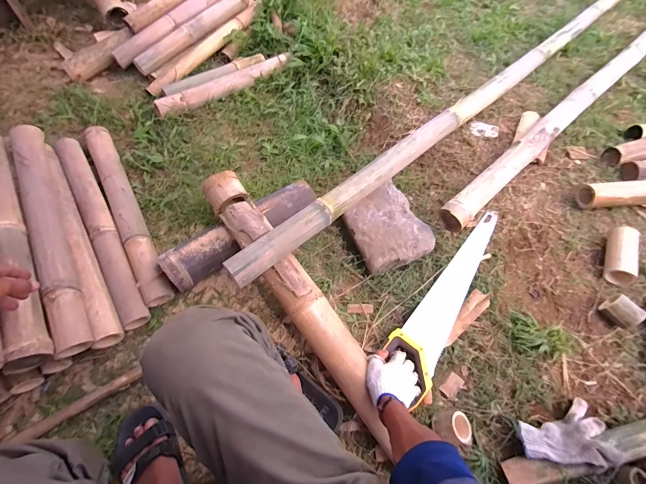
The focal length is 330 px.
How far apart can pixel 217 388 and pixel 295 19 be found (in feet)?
4.436

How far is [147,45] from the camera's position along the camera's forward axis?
1111mm

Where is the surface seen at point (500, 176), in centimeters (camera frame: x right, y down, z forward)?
(45.9, -17.0, 84.9)

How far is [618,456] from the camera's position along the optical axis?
2.043 ft

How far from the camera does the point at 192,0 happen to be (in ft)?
3.791

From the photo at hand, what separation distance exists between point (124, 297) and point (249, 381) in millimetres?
550

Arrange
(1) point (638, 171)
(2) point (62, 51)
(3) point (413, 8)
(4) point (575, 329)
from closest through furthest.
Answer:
(4) point (575, 329) < (1) point (638, 171) < (2) point (62, 51) < (3) point (413, 8)

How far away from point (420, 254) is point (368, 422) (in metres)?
0.424

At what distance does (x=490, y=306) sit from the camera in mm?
829

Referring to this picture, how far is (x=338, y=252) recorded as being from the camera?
0.930 metres

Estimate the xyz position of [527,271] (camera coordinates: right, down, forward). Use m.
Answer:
(0.527, 0.077, 0.844)

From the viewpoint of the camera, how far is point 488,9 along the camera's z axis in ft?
4.735

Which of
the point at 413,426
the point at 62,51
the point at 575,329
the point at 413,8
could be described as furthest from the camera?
the point at 413,8

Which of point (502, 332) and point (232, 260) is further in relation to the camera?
point (502, 332)

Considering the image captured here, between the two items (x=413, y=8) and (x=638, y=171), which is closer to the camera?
(x=638, y=171)

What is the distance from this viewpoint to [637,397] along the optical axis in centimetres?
71.3

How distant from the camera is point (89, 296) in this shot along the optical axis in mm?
707

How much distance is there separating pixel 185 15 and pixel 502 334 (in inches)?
55.57

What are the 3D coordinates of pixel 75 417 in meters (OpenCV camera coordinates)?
(-0.509, 0.361, 0.676)

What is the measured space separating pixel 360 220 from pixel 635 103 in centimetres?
110.2

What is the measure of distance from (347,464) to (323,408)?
33.1 cm

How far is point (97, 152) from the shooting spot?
93.7 cm

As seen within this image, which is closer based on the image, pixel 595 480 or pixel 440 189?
pixel 595 480
